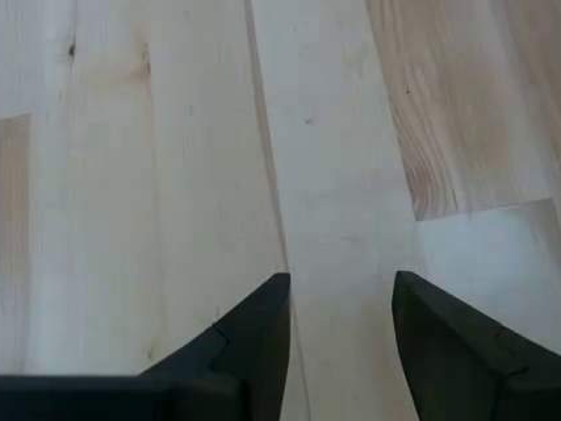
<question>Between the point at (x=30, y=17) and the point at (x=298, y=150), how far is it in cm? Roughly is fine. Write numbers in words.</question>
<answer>fourteen centimetres</answer>
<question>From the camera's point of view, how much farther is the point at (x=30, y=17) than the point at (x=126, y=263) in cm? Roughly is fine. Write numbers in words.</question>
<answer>four centimetres</answer>
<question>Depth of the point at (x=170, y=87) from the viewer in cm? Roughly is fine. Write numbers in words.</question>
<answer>seventeen centimetres</answer>
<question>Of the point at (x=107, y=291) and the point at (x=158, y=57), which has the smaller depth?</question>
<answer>the point at (x=107, y=291)</answer>
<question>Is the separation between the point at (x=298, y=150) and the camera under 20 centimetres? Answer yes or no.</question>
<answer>yes</answer>
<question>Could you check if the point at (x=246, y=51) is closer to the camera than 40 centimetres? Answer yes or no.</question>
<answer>yes</answer>
